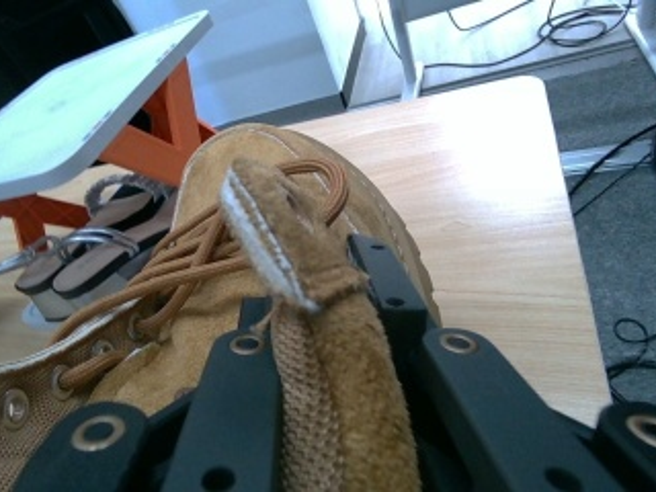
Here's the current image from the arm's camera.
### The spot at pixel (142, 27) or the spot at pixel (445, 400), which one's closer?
The spot at pixel (445, 400)

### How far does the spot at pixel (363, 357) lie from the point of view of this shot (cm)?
Approx. 6.9 cm

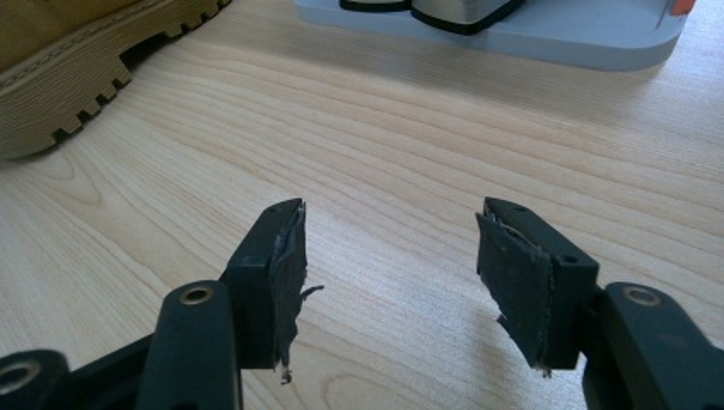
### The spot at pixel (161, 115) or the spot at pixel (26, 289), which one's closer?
The spot at pixel (26, 289)

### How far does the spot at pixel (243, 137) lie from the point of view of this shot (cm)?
Approx. 21.2 cm

